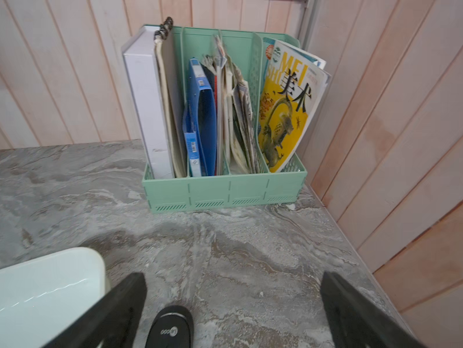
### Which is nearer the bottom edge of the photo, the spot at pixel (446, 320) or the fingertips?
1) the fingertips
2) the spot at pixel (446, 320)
2)

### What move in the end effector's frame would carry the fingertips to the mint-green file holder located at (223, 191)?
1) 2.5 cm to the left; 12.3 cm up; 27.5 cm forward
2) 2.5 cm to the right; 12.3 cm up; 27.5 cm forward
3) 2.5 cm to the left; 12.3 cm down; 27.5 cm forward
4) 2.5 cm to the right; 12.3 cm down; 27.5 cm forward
3)

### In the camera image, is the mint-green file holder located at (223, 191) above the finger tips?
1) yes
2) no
1)

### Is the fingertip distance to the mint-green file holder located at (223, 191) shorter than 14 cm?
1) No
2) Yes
1)

